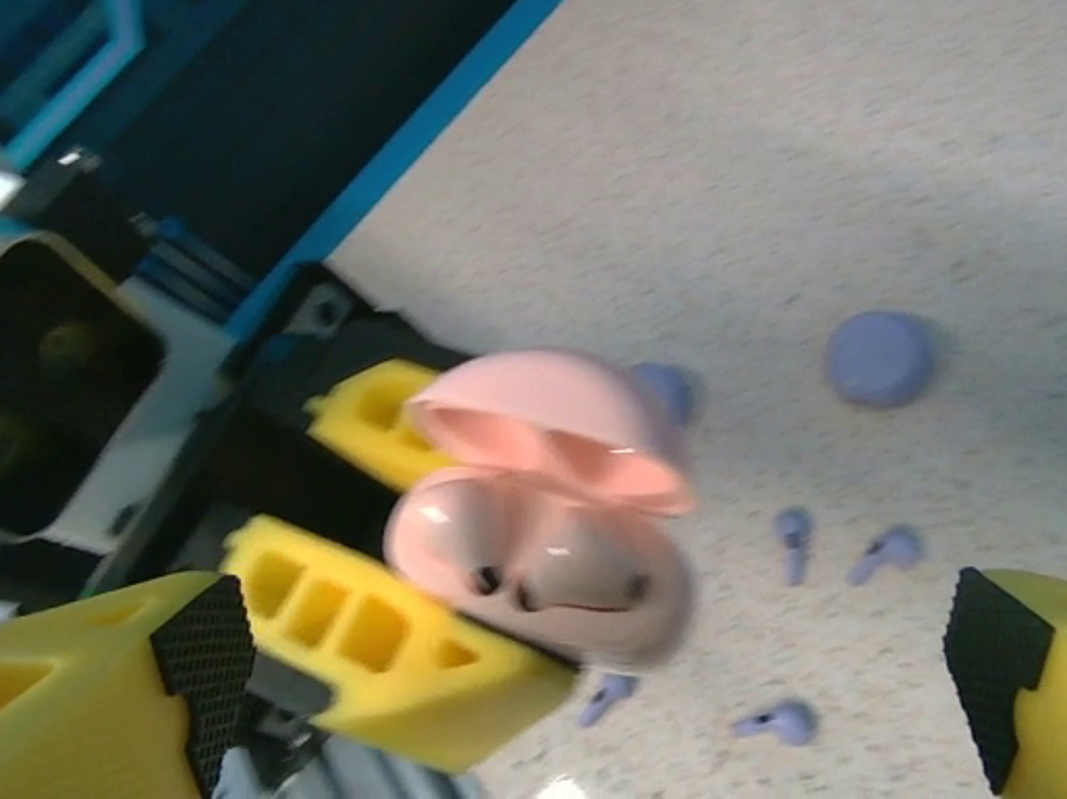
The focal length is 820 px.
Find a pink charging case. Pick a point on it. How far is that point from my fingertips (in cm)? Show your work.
Where the fingertips would meet: at (596, 611), depth ≈ 9.3 cm
Pink charging case: at (536, 538), depth ≈ 11.5 cm
Forward = object depth - fingertip depth = 11.5 - 9.3 = 2.2 cm
Right of the fingertips ≈ -0.8 cm
Down from the fingertips ≈ -0.2 cm
Total distance = sqrt(forward^2 + right^2 + down^2) = sqrt(2.2^2 + (-0.8)^2 + (-0.2)^2) = 2.3 cm
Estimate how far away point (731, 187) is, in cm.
52.1
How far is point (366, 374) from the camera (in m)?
0.16
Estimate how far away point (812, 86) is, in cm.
53.3
